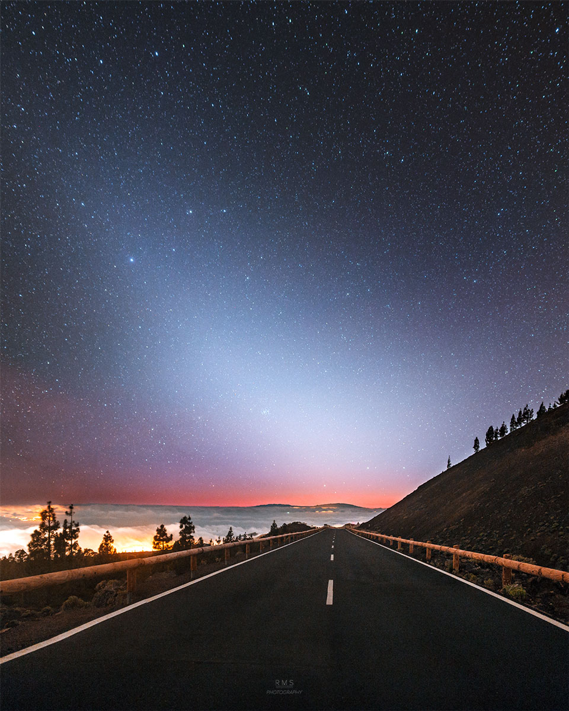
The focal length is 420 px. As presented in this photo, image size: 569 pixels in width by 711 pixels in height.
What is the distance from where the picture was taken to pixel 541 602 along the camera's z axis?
8.98m

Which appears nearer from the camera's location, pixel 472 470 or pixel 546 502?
pixel 546 502

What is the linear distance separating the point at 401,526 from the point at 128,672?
5999 cm

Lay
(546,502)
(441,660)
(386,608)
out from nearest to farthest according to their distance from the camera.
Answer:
(441,660) → (386,608) → (546,502)

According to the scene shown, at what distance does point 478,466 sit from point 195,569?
6675 centimetres

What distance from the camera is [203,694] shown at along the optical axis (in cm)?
362

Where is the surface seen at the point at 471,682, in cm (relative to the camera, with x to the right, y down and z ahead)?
(179, 313, 399)

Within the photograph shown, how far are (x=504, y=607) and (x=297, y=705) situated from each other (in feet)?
19.3

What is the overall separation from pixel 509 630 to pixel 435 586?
171 inches

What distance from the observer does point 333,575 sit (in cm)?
1150

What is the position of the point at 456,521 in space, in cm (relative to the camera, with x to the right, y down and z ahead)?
(1607, 1546, 3894)

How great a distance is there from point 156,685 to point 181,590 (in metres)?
5.51

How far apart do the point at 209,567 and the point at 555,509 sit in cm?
2608

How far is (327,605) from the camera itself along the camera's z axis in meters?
7.36

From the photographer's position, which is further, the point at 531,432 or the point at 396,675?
the point at 531,432

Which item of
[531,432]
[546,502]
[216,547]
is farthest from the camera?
[531,432]

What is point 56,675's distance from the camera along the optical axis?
408 cm

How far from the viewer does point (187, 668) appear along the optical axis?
13.9 ft

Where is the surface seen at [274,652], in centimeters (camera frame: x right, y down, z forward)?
(-12, 336, 473)

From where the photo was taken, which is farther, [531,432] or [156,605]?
[531,432]

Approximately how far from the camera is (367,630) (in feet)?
18.7

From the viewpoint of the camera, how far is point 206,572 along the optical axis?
12328 mm

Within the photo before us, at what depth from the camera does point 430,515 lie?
50.9m
